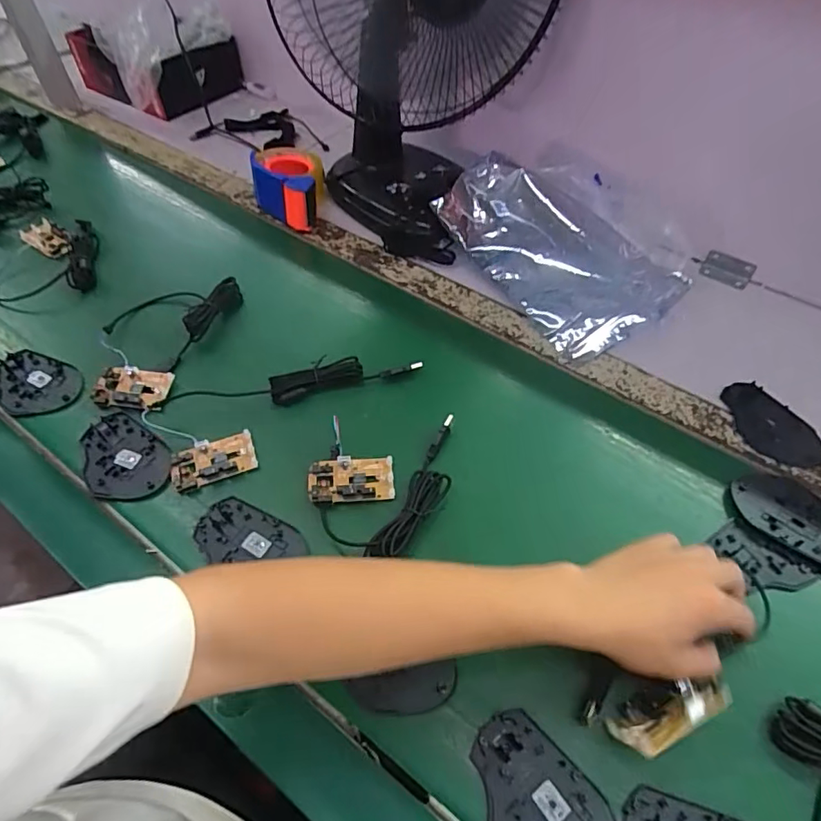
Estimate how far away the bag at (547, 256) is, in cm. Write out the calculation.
Edge pixels: (487, 155), (644, 324)
Real size ≈ 28.9 cm
Size in pixels = √((644 − 487)² + (324 − 155)²) = 231 px
Focal length ≈ 530 px
Depth = focal length × real size ÷ size in pixels = 530 × 28.9 ÷ 231 = 66.3 cm
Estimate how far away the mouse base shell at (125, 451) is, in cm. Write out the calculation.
Edge pixels: (83, 456), (172, 456)
Real size ≈ 8.5 cm
Size in pixels = 172 − 83 = 89 px
Depth = focal length × real size ÷ size in pixels = 530 × 8.5 ÷ 89 = 50.6 cm
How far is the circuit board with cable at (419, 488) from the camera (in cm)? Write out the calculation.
Edge pixels: (318, 511), (454, 419)
Real size ≈ 15.1 cm
Size in pixels = √((454 − 318)² + (511 − 419)²) = 164 px
Depth = focal length × real size ÷ size in pixels = 530 × 15.1 ÷ 164 = 48.8 cm
